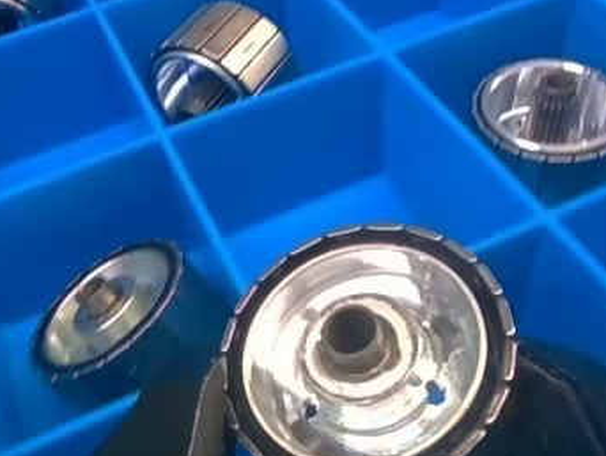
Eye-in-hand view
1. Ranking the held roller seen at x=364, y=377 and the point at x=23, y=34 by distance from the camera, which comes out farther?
The point at x=23, y=34.
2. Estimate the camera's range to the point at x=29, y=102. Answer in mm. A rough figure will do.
189 mm.
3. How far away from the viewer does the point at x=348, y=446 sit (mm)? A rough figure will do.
90 mm.
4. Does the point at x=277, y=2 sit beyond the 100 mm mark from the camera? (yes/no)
Yes.
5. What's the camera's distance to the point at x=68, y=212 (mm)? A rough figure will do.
149 mm.
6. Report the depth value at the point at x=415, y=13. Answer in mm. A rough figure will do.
218 mm.
